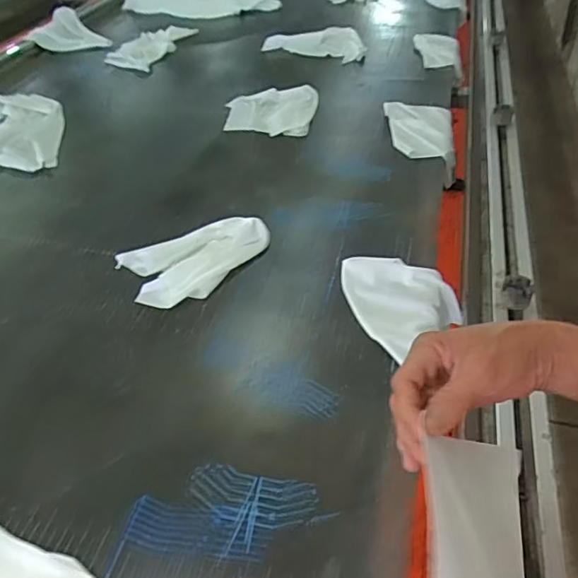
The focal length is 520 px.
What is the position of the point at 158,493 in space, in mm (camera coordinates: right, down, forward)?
(-131, 206, 523)

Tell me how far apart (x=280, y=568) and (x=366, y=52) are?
1.33 m

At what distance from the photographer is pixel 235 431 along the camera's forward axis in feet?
1.87

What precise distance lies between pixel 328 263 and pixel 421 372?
38.7cm

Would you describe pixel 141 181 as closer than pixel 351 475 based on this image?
No

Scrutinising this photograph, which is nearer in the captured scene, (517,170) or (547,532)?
(547,532)

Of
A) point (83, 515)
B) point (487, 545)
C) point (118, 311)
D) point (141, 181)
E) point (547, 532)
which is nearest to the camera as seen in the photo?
point (487, 545)

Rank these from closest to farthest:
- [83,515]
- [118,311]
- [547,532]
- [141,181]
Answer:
[547,532] < [83,515] < [118,311] < [141,181]

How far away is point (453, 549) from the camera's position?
370mm

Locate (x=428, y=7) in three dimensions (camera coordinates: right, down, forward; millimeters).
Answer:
(480, -969, 1788)

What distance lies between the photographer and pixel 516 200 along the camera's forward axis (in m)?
0.88

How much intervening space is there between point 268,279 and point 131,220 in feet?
0.98

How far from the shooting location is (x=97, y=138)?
1197 mm

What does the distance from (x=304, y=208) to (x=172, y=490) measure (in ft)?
1.63

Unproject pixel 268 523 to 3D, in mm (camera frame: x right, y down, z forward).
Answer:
(-20, 223, 492)

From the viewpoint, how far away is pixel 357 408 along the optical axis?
0.58 metres

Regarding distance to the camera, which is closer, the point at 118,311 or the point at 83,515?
the point at 83,515

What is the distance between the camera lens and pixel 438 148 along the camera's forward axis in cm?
101.0

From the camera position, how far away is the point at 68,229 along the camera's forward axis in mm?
853

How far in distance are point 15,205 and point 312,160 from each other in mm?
528

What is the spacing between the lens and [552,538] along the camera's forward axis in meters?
0.45

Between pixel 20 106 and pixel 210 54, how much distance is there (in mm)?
483

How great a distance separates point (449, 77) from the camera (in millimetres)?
1459
